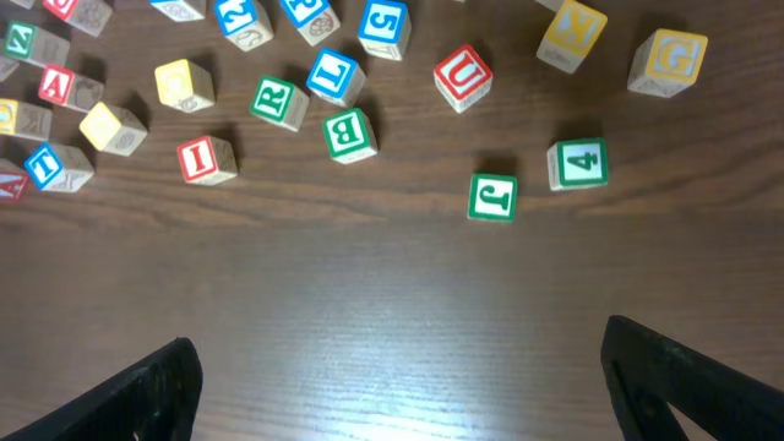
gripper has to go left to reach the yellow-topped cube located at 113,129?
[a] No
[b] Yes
[b]
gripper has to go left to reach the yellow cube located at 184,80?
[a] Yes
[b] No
[a]
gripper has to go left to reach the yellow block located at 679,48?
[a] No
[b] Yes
[a]
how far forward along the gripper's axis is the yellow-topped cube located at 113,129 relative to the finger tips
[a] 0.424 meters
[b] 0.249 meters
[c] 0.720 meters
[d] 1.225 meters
[b]
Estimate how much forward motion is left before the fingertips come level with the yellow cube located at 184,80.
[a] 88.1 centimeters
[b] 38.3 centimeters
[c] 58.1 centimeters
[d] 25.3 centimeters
[d]
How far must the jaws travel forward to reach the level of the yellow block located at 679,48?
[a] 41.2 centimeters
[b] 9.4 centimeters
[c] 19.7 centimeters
[c]
